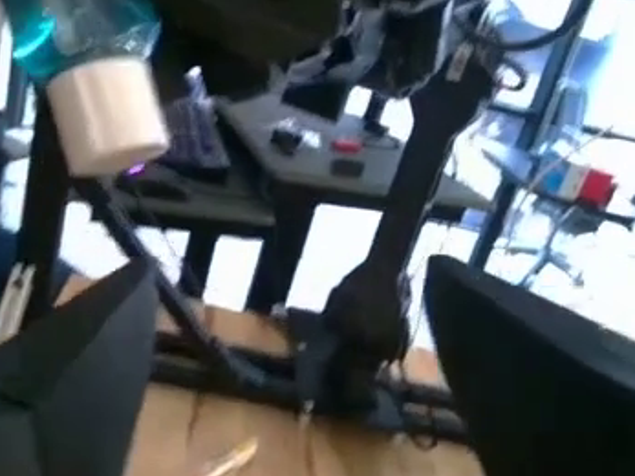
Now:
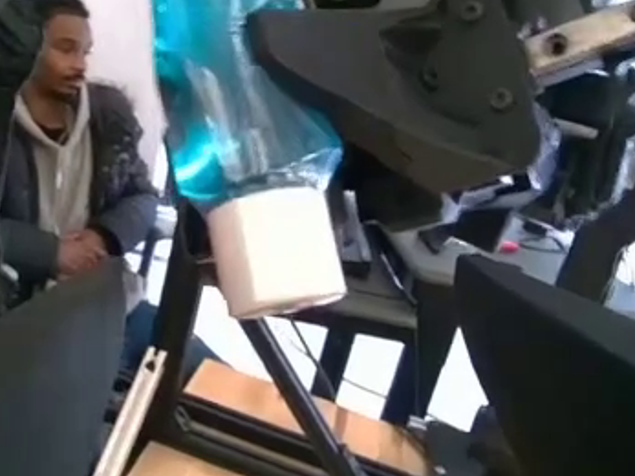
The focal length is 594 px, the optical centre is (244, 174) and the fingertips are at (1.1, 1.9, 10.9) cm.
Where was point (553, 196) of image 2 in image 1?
[384, 67]
